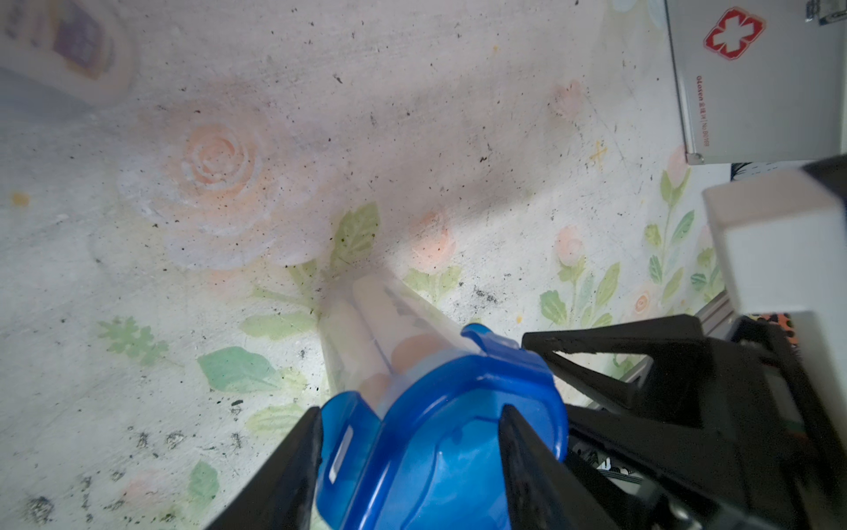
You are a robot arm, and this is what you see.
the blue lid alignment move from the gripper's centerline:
left 0.1 centimeters and down 0.5 centimeters
